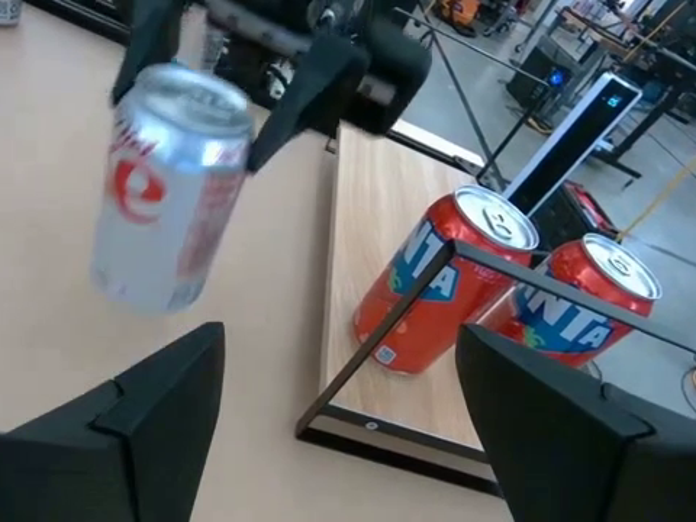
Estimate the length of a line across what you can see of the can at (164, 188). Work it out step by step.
True size ≈ 6.2 cm
Opposite edges: (106, 179), (235, 200)
Size in pixels = sqrt((235 - 106)^2 + (200 - 179)^2) = 131 px
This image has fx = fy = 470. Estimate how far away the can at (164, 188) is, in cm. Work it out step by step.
Depth = focal length * true size / size in pixels = 470 * 6.2 / 131 = 22.2 cm
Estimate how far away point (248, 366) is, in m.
0.347
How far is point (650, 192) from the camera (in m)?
3.726
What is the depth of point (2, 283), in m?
0.314
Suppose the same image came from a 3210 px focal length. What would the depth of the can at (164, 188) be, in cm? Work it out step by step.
Depth = focal length * true size / size in pixels = 3210 * 6.2 / 131 = 151.9 cm
